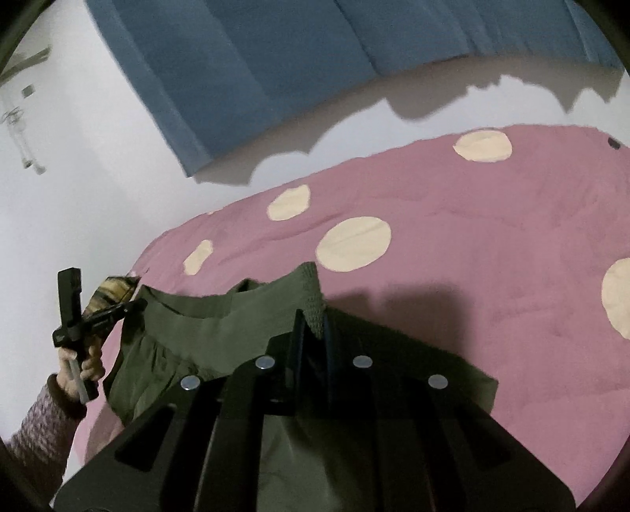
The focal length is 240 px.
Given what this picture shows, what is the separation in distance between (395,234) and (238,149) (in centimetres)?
61.0

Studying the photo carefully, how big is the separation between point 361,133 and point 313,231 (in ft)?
1.153

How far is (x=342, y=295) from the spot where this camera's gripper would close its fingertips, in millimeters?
146

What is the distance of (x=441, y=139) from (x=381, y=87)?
0.752 feet

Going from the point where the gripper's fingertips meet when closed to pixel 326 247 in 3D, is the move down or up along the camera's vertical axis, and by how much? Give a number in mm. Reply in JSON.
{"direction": "up", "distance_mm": 46}

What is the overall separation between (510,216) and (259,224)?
0.429m

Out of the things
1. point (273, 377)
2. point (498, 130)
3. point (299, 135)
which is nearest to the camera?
point (273, 377)

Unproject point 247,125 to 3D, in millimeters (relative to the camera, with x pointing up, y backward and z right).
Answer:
(319, -522, -169)

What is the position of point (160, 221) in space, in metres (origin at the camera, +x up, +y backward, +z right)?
(0.180, -1.097, -0.832)

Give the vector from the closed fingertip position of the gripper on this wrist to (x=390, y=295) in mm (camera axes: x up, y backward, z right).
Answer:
(-5, -111, 75)

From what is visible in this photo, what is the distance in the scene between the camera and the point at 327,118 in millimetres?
556

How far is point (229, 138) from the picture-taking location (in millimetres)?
555

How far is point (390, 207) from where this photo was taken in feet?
1.052

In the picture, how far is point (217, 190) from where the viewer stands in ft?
2.745

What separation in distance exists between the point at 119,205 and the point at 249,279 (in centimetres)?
113.0

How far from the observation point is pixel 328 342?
89 millimetres

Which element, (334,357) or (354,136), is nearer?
(334,357)

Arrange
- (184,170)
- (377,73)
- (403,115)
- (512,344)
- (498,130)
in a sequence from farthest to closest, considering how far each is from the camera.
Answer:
1. (184,170)
2. (403,115)
3. (377,73)
4. (498,130)
5. (512,344)

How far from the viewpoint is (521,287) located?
6.47 inches

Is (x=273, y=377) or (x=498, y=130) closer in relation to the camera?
(x=273, y=377)

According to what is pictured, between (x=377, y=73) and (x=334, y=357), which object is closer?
(x=334, y=357)

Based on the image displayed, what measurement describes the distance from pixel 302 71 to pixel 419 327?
51.6 centimetres

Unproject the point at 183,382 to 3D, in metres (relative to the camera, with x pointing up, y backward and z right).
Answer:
(-0.042, -0.064, -0.044)

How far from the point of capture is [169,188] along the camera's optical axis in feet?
2.945

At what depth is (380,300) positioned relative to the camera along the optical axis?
24.3cm

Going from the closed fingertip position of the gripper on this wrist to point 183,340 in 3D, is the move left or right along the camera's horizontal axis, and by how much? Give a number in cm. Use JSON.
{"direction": "left", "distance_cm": 17.0}

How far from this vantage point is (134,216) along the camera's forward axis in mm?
1025
